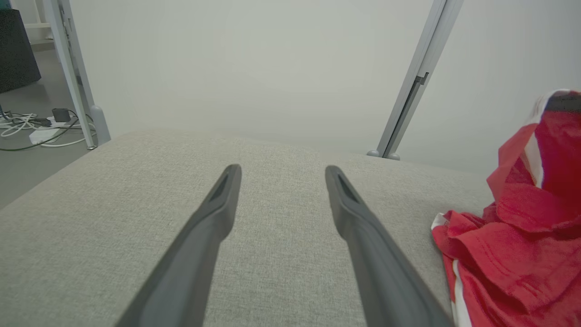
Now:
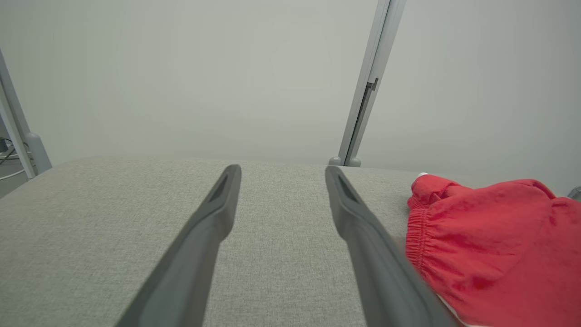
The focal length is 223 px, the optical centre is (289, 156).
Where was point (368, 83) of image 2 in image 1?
[417, 77]
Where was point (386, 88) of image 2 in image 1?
[435, 83]
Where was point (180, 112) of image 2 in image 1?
[229, 95]
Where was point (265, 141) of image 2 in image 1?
[305, 128]
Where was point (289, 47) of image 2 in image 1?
[340, 35]
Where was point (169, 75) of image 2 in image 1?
[223, 59]
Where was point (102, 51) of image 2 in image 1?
[164, 33]
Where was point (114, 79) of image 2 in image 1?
[172, 61]
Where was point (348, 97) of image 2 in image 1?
[395, 90]
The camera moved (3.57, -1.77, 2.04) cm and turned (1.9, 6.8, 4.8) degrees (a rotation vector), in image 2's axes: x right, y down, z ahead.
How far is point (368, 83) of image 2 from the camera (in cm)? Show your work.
Same point in image 1: (417, 77)
Lens distortion: small
With the camera's turn undone = (417, 77) rotated by (-1.9, -6.8, -4.8) degrees = (377, 81)
Shift in x = 377 − 368 = 9 px, too small to triangulate
Depth by eye ≈ 64.6 cm
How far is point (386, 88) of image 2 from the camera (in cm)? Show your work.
Same point in image 1: (435, 83)
Lens distortion: small
With the camera's turn undone = (435, 83) rotated by (-1.9, -6.8, -4.8) degrees = (393, 86)
Shift in x = 393 − 386 = 7 px, too small to triangulate
Depth by eye ≈ 64.6 cm
